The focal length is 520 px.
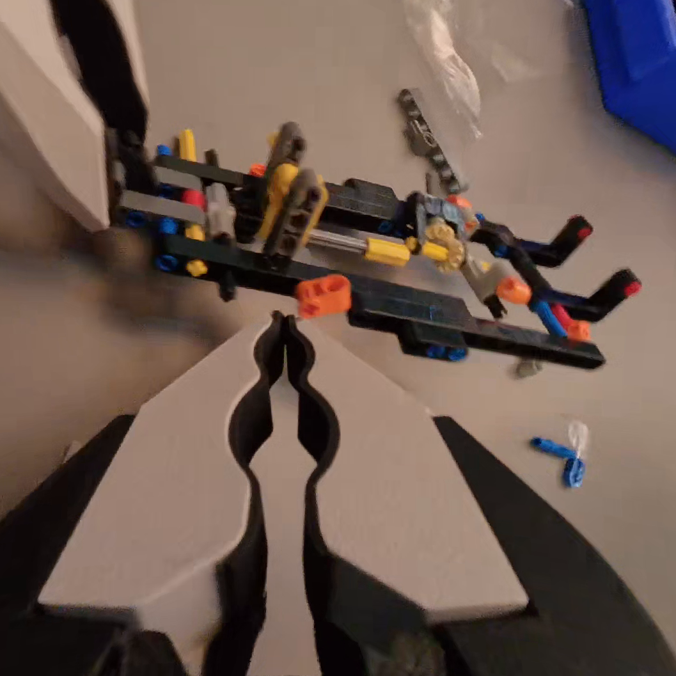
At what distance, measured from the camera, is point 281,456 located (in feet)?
0.546

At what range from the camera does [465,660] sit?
0.058 metres

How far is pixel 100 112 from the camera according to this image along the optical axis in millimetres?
141

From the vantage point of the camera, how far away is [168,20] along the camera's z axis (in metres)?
0.193

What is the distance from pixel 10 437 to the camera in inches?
4.85

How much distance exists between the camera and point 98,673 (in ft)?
0.172

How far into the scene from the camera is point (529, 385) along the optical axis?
25.0 cm
